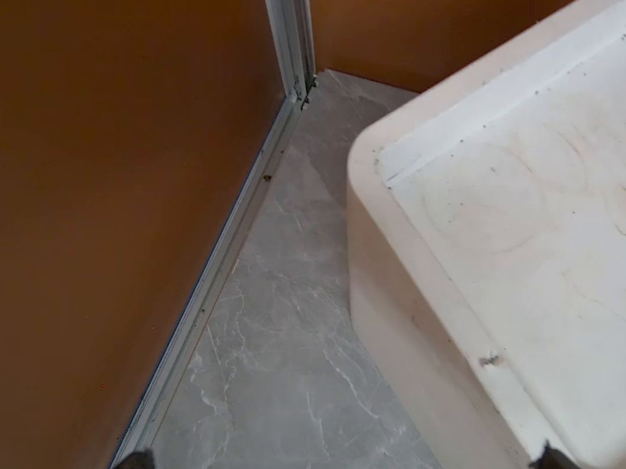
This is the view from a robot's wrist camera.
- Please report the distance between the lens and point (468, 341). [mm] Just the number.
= 158
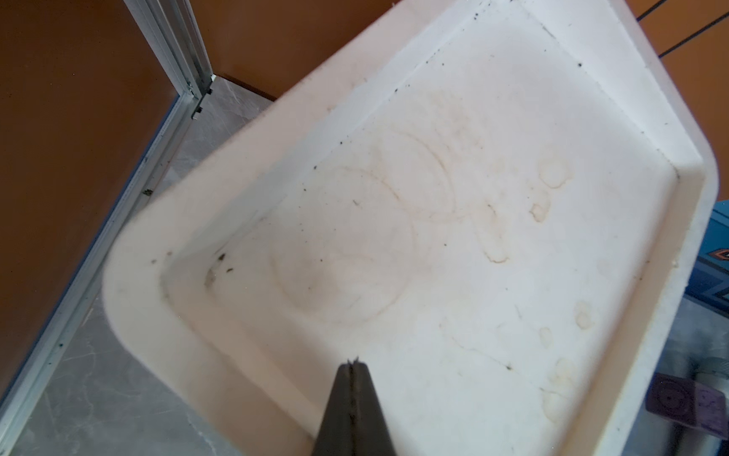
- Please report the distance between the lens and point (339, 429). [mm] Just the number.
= 69
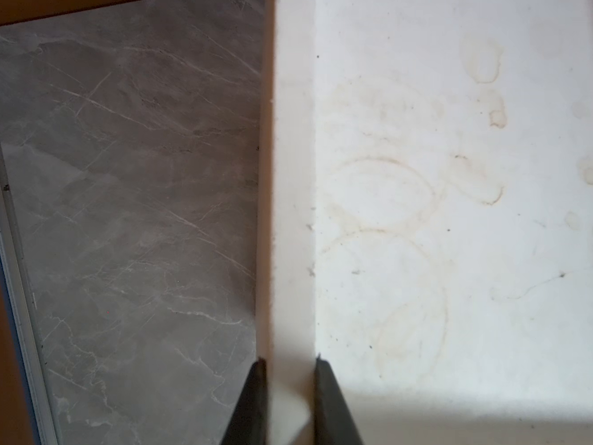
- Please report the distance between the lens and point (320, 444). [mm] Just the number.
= 68
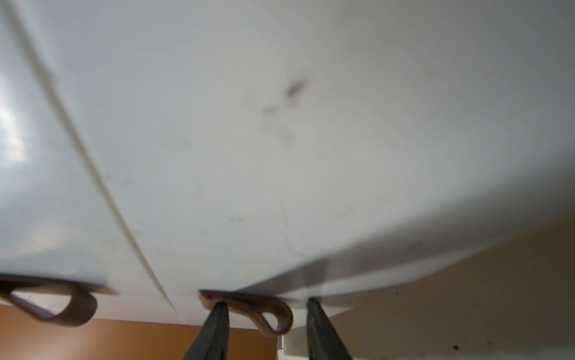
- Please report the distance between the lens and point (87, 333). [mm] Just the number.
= 466
